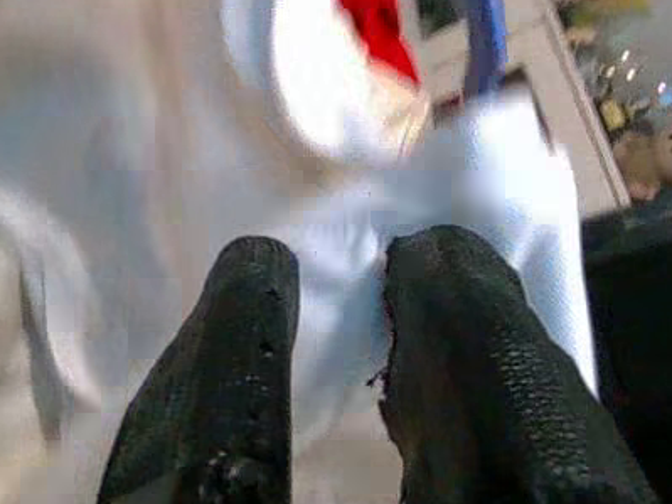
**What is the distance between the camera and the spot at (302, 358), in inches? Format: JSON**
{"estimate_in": 3.9}

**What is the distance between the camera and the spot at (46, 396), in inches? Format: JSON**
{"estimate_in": 7.9}

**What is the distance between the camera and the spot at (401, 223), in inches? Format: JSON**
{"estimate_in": 4.1}

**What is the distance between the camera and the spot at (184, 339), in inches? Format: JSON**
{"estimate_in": 2.9}

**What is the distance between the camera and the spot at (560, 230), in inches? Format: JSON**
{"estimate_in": 3.9}

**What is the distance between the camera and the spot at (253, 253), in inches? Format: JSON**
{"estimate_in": 3.5}

